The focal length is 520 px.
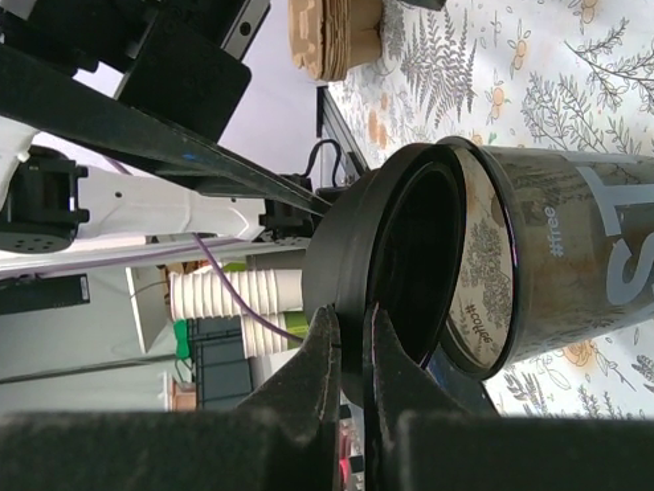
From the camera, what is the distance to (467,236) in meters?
0.189

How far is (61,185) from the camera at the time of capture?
0.511 metres

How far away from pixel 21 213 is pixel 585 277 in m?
0.485

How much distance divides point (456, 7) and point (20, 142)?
1.042 feet

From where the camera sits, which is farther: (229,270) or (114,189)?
(229,270)

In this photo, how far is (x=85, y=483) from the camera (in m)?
0.032

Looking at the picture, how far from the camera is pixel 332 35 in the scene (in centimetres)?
51.3

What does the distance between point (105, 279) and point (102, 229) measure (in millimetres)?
3357

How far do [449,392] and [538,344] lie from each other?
0.318m

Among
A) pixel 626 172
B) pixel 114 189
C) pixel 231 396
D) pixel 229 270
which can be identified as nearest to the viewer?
pixel 626 172

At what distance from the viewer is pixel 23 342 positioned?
3.331 m

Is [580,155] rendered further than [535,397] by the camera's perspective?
No

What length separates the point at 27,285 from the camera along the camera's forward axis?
3.610ft

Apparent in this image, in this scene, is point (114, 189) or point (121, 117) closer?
point (121, 117)

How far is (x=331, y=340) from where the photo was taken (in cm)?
11.5

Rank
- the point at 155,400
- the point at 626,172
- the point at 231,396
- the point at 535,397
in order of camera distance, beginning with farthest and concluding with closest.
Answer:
the point at 155,400 → the point at 231,396 → the point at 535,397 → the point at 626,172

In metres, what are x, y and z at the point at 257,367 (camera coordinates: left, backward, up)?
(0.373, -2.846, -0.661)

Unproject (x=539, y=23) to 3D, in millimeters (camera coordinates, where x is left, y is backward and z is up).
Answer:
(-115, -274, 121)

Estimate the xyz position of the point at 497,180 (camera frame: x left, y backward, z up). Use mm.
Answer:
(-51, -153, 19)

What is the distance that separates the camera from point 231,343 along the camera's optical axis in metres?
2.949

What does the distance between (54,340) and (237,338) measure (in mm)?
1263

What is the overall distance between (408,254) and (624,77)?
127mm

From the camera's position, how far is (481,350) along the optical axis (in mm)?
178
